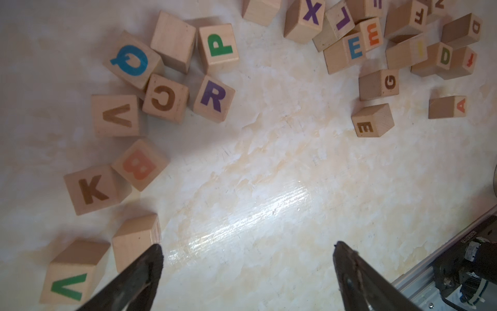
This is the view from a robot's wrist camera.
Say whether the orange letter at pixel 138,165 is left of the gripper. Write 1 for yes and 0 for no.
1
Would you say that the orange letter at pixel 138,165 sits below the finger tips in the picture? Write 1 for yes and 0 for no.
0.
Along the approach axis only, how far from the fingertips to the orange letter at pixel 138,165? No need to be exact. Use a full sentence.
Ignoring sideways offset, the orange letter at pixel 138,165 is ahead of the fingertips along the gripper's axis by 0.06 m.
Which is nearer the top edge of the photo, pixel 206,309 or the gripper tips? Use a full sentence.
The gripper tips are closer to the top edge than pixel 206,309.
